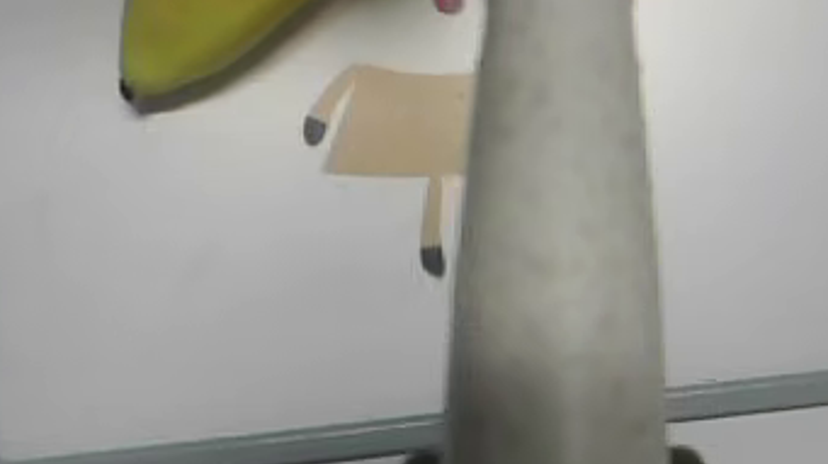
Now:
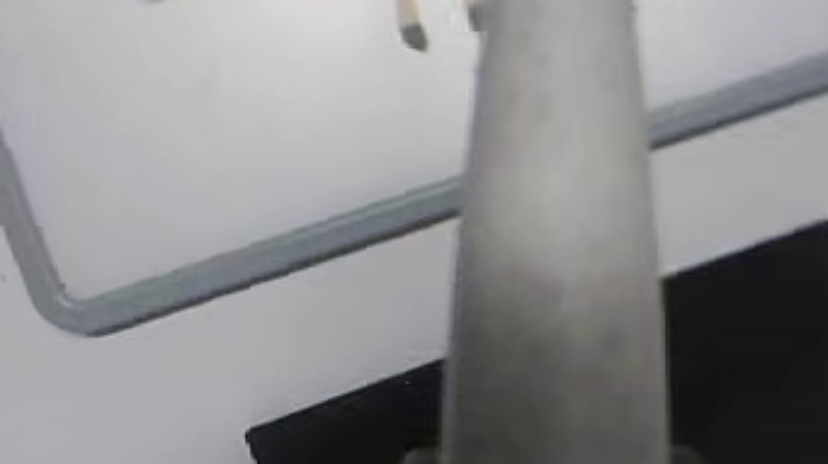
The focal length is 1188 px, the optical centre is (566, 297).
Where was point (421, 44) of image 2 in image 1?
[438, 269]
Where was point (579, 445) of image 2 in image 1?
moved
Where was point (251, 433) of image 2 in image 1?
out of view
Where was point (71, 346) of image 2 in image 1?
out of view
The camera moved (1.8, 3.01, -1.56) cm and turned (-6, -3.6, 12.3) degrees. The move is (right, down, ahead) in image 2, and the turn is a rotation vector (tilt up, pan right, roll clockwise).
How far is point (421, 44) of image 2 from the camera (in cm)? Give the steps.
Match in image 1: (438, 269)
Lens distortion: small
Corrected for the turn = (438, 269) rotated by (6, 3.6, -12.3) degrees = (496, 165)
Shift in y = 165 - 44 = 121 px
Pixels from centre = 165 - 297 = -132 px
Depth = (focal length * move down - pixels from centre * move ahead) / shift = (1188 * 3.01 - (-132) * (-1.56)) / 121 = (3575.88 - 205.92) / 121 = 3369.96 / 121 = 27.9 cm
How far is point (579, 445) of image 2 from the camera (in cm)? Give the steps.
Match in image 1: it moved, so can't triangulate
Estimated depth: about 8.4 cm
